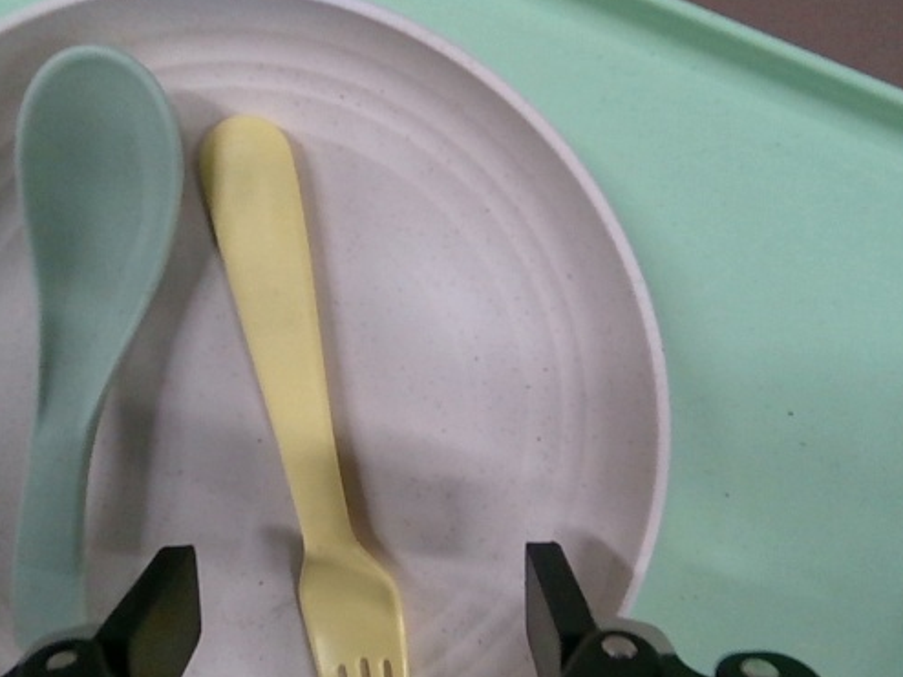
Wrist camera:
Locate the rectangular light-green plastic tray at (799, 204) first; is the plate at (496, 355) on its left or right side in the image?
left

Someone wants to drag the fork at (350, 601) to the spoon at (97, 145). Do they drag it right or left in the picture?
left

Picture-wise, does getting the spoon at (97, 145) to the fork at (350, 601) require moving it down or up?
down

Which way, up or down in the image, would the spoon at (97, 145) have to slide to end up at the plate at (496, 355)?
down

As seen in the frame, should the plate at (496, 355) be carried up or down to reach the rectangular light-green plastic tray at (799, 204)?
up

